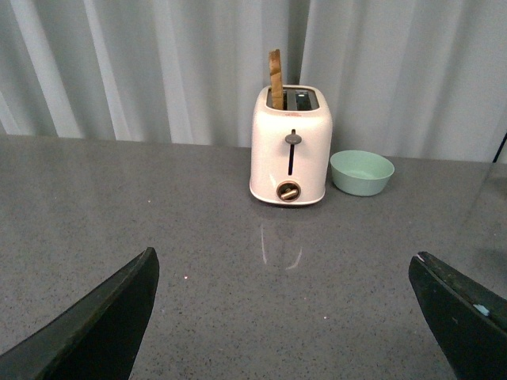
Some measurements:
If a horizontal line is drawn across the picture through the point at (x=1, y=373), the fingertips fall above it.
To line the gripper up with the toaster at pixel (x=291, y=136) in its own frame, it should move 4.7 centimetres right and 8.8 centimetres down.
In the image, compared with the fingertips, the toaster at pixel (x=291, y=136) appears higher.
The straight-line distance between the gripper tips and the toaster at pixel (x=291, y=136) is 37.8 centimetres.
